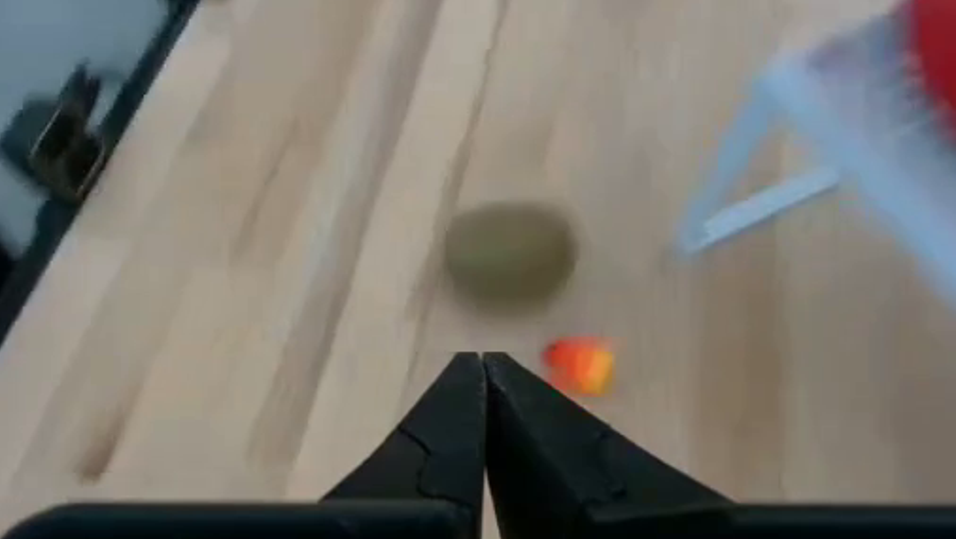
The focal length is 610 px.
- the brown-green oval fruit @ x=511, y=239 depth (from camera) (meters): 0.307
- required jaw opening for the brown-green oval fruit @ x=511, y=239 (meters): 0.065
